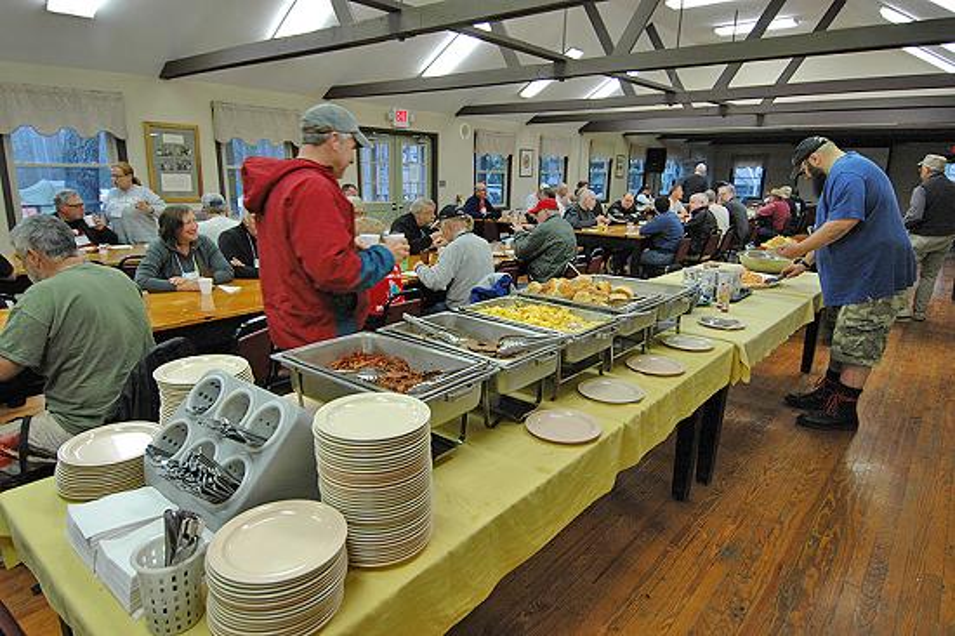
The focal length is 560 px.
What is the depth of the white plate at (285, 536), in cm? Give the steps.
Endpoints: (206, 555), (347, 530)
Physical size: about 21.2 cm
Apparent size = sqrt((347 - 206)^2 + (555 - 530)^2) = 143 px
Distance from the camera = focal length * physical size / apparent size = 560 * 21.2 / 143 = 83.0 cm
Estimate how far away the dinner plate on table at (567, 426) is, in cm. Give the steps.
Endpoints: (524, 424), (601, 429)
Physical size: about 20.3 cm
Apparent size = sqrt((601 - 524)^2 + (429 - 424)^2) = 77 px
Distance from the camera = focal length * physical size / apparent size = 560 * 20.3 / 77 = 147.6 cm
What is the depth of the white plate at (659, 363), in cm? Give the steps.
Endpoints: (625, 361), (685, 370)
Physical size: about 21.0 cm
Apparent size = sqrt((685 - 625)^2 + (370 - 361)^2) = 61 px
Distance from the camera = focal length * physical size / apparent size = 560 * 21.0 / 61 = 192.8 cm
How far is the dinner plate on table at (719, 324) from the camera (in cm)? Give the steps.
Endpoints: (699, 321), (746, 327)
Physical size: about 21.2 cm
Apparent size = sqrt((746 - 699)^2 + (327 - 321)^2) = 47 px
Distance from the camera = focal length * physical size / apparent size = 560 * 21.2 / 47 = 252.6 cm
